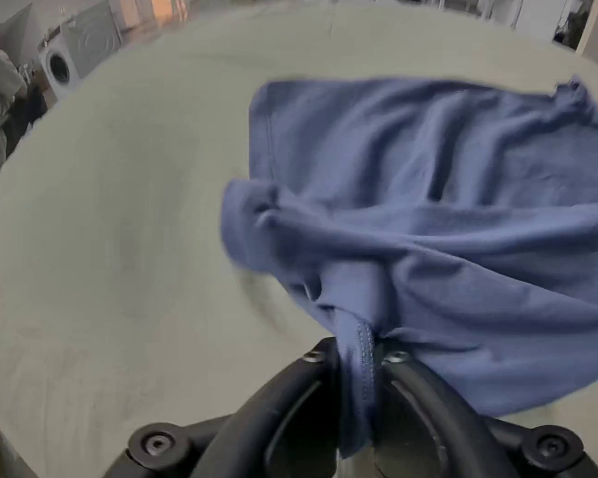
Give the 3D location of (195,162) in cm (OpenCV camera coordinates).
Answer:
(-8.9, -6.2, 20.6)

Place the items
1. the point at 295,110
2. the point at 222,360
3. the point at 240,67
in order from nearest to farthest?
the point at 222,360 → the point at 295,110 → the point at 240,67

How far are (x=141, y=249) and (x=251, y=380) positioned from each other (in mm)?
118

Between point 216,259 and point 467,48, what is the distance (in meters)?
0.54

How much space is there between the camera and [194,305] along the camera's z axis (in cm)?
14.3

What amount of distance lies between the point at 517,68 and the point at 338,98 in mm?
409

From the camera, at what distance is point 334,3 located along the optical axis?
1.807 feet

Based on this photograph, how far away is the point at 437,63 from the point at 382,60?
87 millimetres

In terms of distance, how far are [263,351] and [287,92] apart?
0.21 metres

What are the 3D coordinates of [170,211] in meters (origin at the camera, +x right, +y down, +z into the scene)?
(-0.096, -0.019, 0.181)

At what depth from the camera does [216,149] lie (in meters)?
0.21

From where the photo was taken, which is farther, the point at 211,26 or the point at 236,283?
the point at 211,26

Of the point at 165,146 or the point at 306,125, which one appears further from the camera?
the point at 165,146

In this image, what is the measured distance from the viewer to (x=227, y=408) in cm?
11.3

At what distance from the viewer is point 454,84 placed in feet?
0.64

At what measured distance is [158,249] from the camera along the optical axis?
166 millimetres

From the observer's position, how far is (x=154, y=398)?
12.0 centimetres

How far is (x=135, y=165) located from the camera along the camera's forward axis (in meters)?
0.22

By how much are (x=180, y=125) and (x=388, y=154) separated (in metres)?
0.21

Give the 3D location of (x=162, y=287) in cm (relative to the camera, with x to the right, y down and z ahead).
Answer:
(-8.7, 3.0, 15.1)

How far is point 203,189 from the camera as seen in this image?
0.19 m

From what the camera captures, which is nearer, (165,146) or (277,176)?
(277,176)

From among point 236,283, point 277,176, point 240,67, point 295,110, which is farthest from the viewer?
point 240,67
